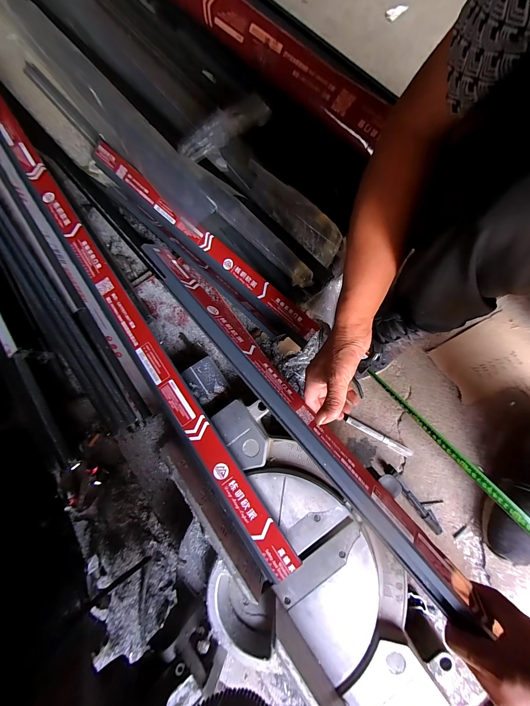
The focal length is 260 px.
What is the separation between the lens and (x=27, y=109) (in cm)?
69.8

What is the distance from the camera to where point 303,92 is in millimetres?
575

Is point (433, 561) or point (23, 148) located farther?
point (23, 148)

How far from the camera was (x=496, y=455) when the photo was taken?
0.47 m

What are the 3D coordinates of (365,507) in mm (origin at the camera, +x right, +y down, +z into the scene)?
(132, 202, 347)

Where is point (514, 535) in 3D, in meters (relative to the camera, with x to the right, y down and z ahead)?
(0.393, 0.287, 0.417)

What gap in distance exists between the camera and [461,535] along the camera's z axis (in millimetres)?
452

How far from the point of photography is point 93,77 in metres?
0.59

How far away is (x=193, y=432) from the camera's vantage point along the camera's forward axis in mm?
399

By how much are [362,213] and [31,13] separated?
0.99m

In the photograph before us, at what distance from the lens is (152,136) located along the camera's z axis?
0.54 meters

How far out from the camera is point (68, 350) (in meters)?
0.46

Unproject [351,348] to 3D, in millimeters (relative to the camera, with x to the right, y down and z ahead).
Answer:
(111, -5, 340)

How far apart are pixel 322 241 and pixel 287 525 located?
0.50 m

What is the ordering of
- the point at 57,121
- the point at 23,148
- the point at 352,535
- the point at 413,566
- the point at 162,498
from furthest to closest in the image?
the point at 57,121 > the point at 23,148 > the point at 162,498 > the point at 352,535 > the point at 413,566

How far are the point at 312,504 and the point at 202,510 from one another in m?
0.16

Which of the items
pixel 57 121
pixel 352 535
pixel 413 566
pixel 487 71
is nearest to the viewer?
pixel 487 71

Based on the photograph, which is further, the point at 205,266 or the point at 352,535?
the point at 205,266

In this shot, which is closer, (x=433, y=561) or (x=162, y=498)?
(x=433, y=561)

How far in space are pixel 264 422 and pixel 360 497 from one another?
0.624 feet

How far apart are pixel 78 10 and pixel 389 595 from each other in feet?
5.00

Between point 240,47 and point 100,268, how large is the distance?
24.98 inches

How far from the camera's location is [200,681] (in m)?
0.30
